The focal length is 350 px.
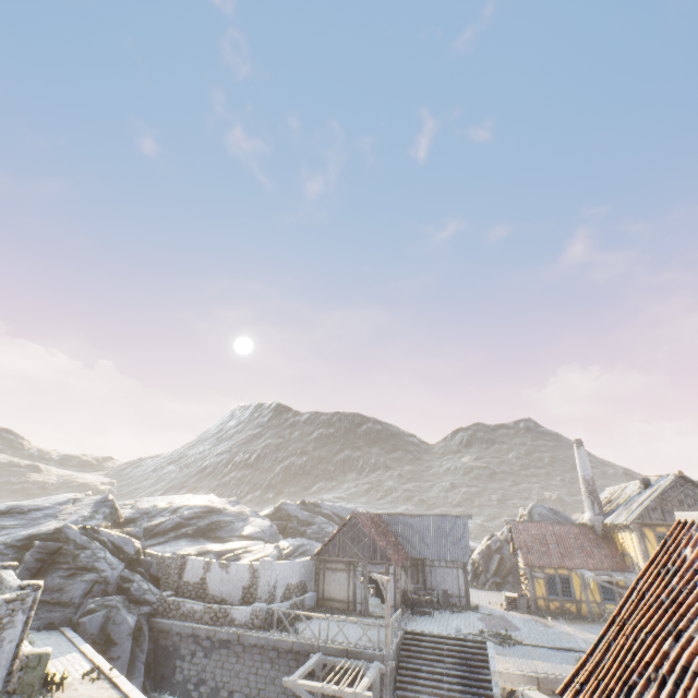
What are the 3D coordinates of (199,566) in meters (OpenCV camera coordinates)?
(-9.39, 13.63, 21.86)

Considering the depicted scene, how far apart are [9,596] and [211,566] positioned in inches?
460

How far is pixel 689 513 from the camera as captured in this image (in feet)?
22.9

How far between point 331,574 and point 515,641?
11411mm

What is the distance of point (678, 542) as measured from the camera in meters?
6.73

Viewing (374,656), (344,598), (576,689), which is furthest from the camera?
(344,598)

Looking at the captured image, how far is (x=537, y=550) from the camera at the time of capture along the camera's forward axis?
85.1 feet

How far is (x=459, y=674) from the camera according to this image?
1711cm

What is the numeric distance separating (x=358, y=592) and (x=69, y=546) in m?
17.7

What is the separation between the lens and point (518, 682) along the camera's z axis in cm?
1456

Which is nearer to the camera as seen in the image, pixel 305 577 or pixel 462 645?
pixel 462 645

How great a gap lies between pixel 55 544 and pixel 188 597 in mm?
8243

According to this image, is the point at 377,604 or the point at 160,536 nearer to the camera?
the point at 377,604

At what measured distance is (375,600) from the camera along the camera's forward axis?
26.5 metres

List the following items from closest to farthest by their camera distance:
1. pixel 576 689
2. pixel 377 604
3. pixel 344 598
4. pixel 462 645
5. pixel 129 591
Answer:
pixel 576 689 → pixel 462 645 → pixel 129 591 → pixel 344 598 → pixel 377 604

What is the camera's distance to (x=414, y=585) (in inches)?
1025

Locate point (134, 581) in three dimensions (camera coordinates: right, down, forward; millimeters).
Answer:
(-13039, 14167, 21234)

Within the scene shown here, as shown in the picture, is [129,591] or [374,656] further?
[129,591]

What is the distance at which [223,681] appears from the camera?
17656mm

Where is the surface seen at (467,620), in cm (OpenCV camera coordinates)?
(752, 1723, 2219)

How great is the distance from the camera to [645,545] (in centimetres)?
2161

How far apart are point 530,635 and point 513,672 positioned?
6409 mm

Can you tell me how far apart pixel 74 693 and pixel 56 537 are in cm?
1221
